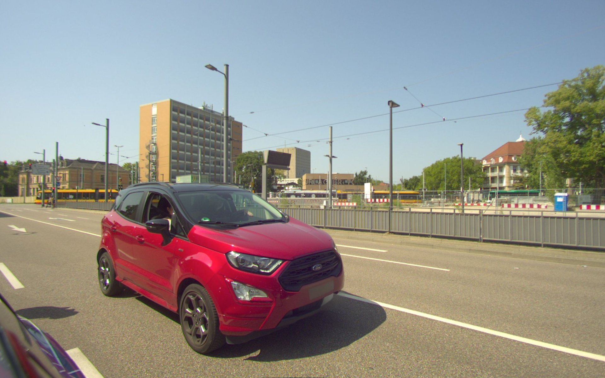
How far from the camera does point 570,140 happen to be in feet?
155

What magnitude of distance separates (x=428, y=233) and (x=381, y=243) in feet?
5.02

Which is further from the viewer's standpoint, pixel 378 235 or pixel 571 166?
pixel 571 166

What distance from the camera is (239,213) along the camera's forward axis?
4.46 meters

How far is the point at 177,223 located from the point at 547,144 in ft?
190

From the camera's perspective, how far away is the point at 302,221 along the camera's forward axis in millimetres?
3928

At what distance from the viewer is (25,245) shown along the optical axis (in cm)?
980

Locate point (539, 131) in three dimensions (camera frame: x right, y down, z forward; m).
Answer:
(40.98, -9.31, 53.28)

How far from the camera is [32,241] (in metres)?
10.3

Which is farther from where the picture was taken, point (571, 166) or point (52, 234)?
point (571, 166)

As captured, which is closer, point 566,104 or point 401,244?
point 401,244

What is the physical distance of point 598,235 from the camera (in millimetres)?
7512

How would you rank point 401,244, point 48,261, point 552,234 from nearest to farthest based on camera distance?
point 48,261 < point 552,234 < point 401,244

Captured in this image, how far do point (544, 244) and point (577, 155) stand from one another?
49.4 metres

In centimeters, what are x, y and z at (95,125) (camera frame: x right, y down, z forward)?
(-1961, -589, 3052)

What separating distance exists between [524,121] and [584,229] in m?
56.1

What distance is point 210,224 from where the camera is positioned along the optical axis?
15.0ft

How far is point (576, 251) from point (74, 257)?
39.7 feet

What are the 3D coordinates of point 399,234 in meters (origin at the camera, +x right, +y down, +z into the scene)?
(3.57, 1.58, 11.06)

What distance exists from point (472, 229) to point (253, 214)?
7.71m

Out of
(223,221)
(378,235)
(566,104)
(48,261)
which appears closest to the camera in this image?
(223,221)

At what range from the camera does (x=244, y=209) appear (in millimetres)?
4344

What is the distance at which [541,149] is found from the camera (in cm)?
4767
